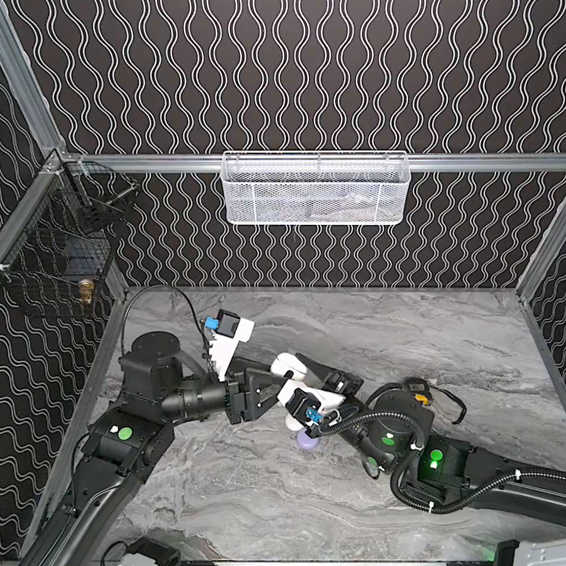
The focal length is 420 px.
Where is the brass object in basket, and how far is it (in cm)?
(84, 286), 82.5 cm
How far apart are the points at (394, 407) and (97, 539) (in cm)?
35.9
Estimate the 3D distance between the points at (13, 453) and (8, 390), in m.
0.124
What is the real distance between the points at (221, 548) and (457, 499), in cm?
49.8
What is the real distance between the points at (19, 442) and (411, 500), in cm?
74.6
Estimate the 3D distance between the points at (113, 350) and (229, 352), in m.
0.653
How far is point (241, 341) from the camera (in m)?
0.581
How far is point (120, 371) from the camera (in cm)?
106.2
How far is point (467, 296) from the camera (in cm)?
121.6
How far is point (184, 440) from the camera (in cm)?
94.3
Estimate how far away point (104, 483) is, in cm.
46.2
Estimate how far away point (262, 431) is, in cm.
95.8
